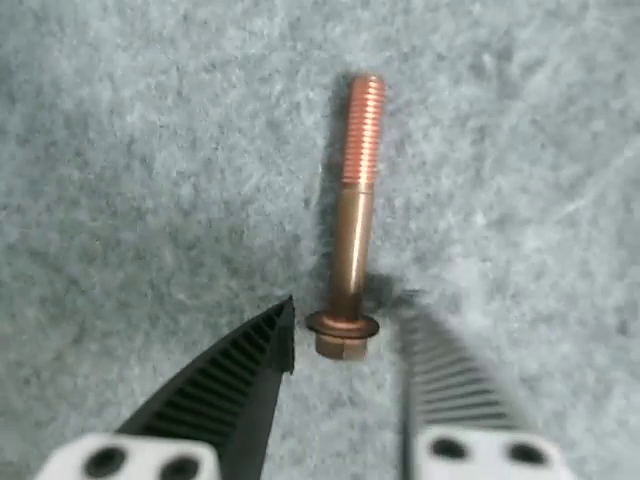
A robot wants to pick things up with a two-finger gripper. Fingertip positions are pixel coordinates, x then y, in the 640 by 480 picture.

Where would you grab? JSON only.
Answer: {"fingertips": [[292, 220], [418, 218]]}

